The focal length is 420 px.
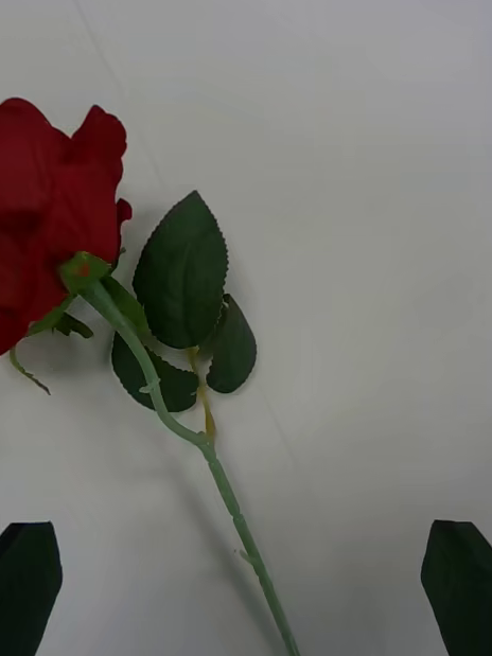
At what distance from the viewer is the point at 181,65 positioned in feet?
0.736

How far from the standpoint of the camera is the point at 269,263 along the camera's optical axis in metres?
0.231

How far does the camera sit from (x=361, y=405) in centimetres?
24.3

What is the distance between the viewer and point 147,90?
0.708ft

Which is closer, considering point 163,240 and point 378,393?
point 163,240

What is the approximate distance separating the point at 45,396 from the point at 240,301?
10.4 centimetres

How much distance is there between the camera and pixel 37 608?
3.54 inches

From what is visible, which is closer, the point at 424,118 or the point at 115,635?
the point at 115,635

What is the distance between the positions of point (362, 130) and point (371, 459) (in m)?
0.205

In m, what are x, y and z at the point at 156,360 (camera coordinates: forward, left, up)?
(0.183, 0.039, -0.014)

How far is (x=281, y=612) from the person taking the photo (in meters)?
0.211

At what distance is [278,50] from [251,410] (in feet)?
0.704

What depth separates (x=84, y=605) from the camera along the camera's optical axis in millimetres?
179

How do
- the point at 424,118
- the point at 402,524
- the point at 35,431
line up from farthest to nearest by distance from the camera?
the point at 424,118 > the point at 402,524 > the point at 35,431

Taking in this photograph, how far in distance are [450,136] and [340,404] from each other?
213 millimetres

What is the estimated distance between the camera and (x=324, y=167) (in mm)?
252

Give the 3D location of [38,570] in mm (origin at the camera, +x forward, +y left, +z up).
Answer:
(92, 47, -55)

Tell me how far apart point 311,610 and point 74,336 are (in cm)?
18.6

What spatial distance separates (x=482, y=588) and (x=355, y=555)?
0.169 m

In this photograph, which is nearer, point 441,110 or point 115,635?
point 115,635

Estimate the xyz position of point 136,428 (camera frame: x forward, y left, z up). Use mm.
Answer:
(195, 52, -47)

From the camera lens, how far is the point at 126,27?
215mm

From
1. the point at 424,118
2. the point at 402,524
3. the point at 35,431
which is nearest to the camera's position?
the point at 35,431
